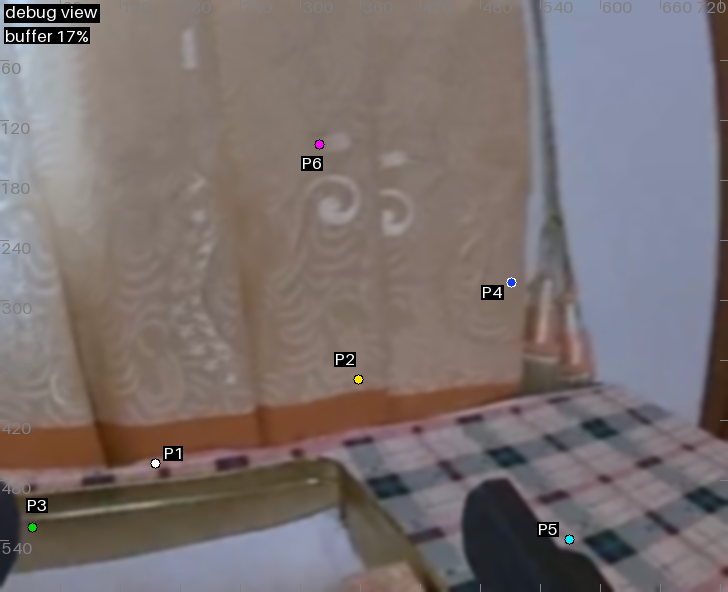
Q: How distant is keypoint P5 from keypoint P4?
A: Roughly 198 millimetres.
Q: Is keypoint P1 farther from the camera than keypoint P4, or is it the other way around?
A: Keypoint P4, it's more distant.
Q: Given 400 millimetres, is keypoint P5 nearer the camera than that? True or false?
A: true
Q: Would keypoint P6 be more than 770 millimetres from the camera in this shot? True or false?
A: false
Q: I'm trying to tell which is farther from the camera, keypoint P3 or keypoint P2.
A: Keypoint P2 is further.
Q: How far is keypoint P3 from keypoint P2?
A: approx 229 millimetres
